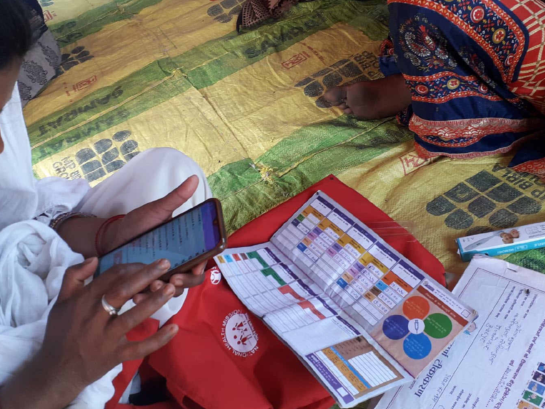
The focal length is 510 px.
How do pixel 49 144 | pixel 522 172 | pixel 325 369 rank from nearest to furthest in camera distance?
pixel 325 369
pixel 522 172
pixel 49 144

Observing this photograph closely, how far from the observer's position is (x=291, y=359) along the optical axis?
2.52 ft

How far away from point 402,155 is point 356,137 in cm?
13

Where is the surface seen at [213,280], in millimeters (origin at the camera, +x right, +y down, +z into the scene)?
(-96, 125, 841)

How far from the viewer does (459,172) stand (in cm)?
109

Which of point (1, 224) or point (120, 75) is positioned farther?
point (120, 75)

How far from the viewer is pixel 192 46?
1539 mm

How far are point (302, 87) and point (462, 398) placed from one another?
899 mm

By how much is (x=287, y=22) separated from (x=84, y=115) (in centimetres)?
66

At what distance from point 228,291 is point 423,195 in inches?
18.6

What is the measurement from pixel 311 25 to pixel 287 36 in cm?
8

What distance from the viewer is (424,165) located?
1125 millimetres

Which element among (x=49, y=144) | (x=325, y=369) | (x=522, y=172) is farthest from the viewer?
(x=49, y=144)

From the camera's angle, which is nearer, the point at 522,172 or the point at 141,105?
the point at 522,172

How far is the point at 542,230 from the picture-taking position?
0.91 meters

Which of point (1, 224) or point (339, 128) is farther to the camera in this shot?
point (339, 128)

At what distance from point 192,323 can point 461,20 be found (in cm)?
72

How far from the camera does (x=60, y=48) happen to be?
5.23 ft

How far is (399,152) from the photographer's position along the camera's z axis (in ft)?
3.81

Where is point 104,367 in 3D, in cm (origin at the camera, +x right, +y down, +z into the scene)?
(-17, 17, 53)

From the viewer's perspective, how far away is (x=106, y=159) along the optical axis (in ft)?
4.18

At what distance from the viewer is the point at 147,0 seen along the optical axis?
1.74 meters

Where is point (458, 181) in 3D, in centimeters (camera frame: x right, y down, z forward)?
(39, -5, 107)
